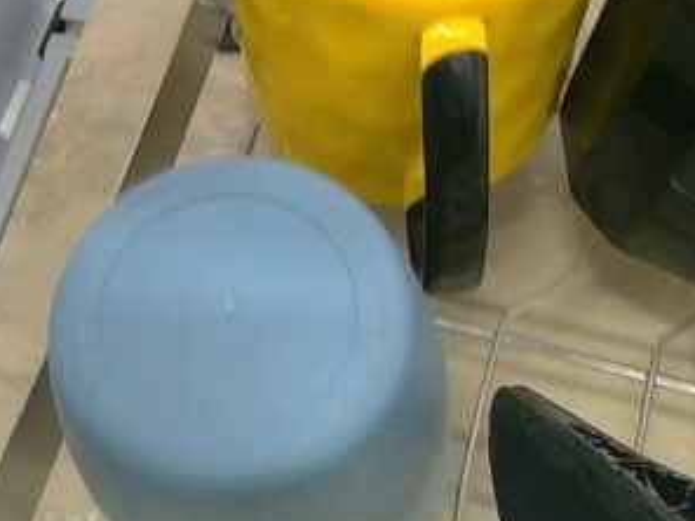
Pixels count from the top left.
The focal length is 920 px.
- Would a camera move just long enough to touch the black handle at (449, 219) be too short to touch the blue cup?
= no
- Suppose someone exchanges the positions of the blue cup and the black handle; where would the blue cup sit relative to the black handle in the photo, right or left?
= right
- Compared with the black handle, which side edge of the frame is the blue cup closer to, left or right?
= left
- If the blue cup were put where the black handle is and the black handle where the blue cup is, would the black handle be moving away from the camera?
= no
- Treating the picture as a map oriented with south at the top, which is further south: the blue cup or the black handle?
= the black handle
